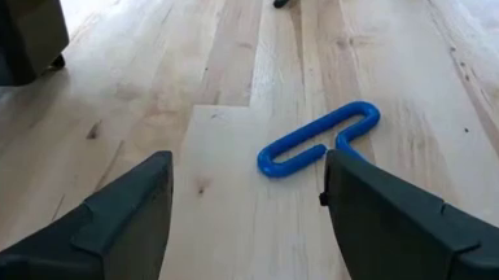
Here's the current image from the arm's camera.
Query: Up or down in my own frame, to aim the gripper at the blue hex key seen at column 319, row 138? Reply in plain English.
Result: For pointing at the blue hex key seen at column 319, row 138, the required vertical shift in the gripper's own frame is down.
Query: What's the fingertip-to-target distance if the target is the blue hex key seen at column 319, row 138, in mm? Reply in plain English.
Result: The separation between the fingertips and the blue hex key seen at column 319, row 138 measures 196 millimeters.
